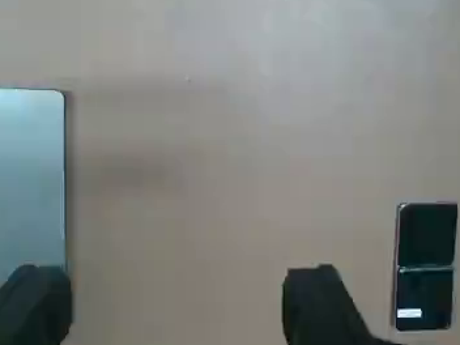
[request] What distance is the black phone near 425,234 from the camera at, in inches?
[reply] Approximately 24.7 inches
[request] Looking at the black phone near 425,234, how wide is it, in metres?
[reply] Approximately 0.077 metres
